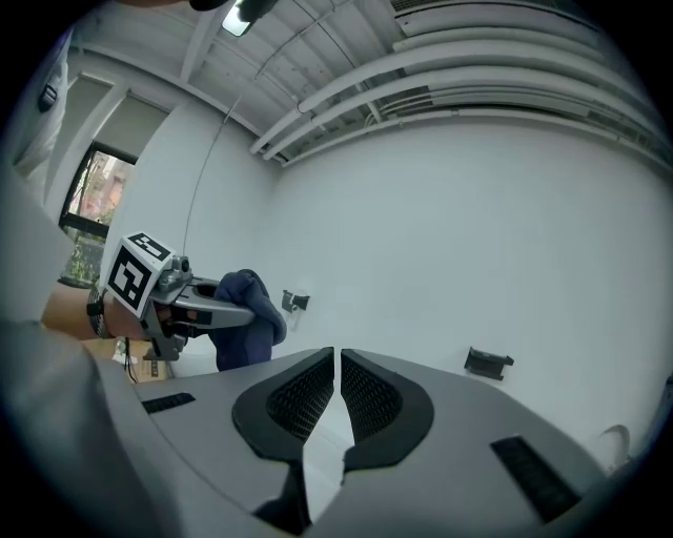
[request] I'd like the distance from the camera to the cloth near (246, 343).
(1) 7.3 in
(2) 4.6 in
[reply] (1) 7.3 in
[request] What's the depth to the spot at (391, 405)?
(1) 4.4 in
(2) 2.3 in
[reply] (2) 2.3 in
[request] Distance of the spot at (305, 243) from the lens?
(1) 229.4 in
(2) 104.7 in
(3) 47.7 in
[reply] (3) 47.7 in
